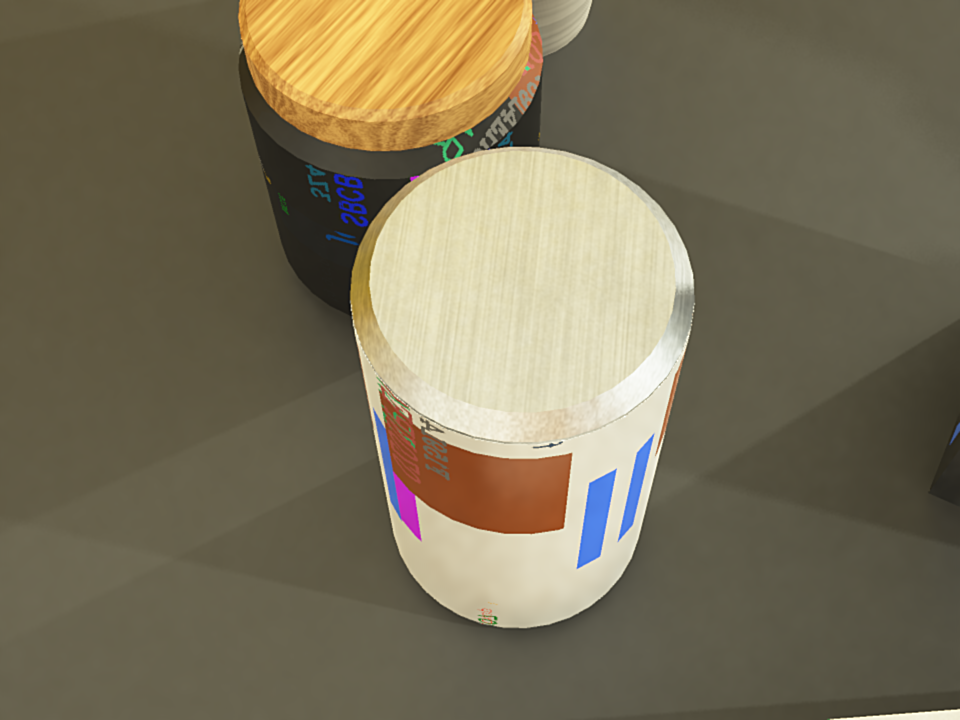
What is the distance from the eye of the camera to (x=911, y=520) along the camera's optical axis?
364 millimetres

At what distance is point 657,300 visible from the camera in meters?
0.256

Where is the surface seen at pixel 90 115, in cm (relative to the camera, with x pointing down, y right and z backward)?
(-7.7, -12.3, -43.2)

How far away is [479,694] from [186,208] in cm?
17.3

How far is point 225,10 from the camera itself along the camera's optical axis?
45.1 centimetres

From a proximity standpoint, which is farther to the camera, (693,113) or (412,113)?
(693,113)

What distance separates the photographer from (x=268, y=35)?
321 mm

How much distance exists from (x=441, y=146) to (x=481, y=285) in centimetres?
7.7

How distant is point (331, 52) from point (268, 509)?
0.125 meters

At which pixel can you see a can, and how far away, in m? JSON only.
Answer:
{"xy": [520, 375], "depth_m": 0.249}

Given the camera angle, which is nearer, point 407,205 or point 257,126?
point 407,205

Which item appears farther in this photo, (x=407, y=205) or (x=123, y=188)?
(x=123, y=188)

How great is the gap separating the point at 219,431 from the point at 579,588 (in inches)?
4.48

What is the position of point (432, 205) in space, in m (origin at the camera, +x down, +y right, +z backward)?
(-0.030, -0.009, -0.267)

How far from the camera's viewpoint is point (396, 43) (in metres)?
0.319

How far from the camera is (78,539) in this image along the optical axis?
0.365 m

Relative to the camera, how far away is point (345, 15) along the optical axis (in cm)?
32.3

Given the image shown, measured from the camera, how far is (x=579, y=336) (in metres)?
0.253
